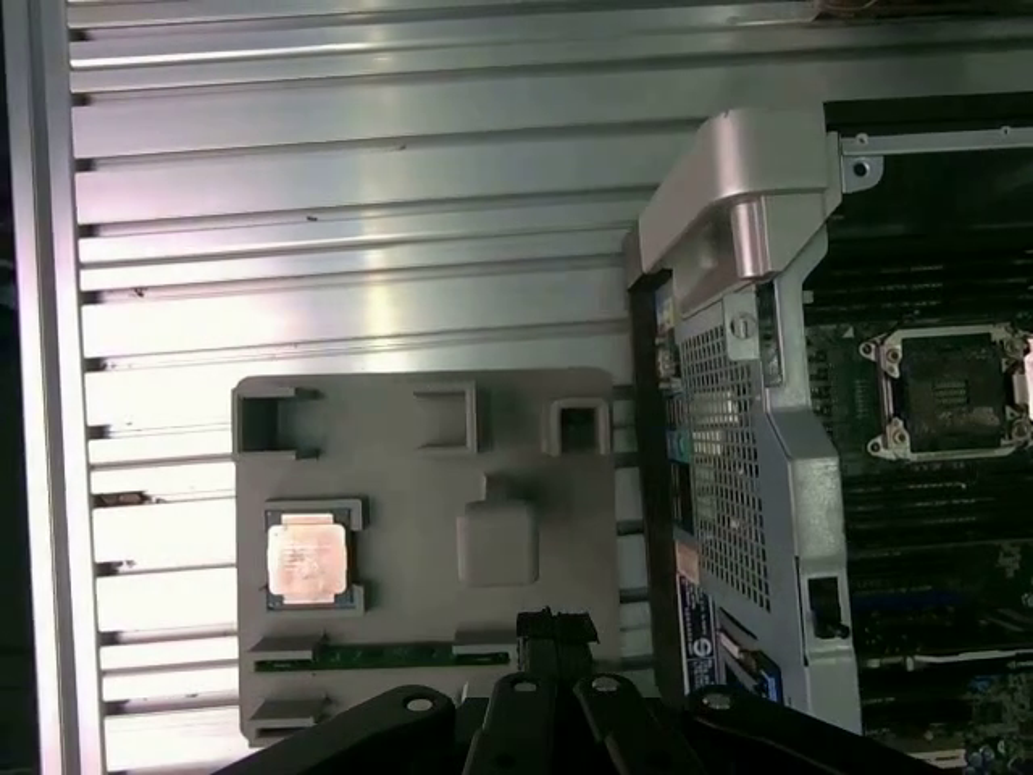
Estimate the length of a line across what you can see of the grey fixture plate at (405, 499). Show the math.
True size ≈ 21.7 cm
Opposite edges: (238, 561), (617, 551)
Size in the image = √((617 − 238)² + (561 − 551)²) = 379 px
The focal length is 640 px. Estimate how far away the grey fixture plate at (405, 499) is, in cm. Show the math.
Depth = focal length × true size / size in the image = 640 × 21.7 / 379 = 36.6 cm
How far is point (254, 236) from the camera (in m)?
0.375
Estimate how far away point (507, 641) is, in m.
0.344
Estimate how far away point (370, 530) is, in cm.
36.5
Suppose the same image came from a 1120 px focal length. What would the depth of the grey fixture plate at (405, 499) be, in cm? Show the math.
Depth = focal length × true size / size in the image = 1120 × 21.7 / 379 = 64.1 cm
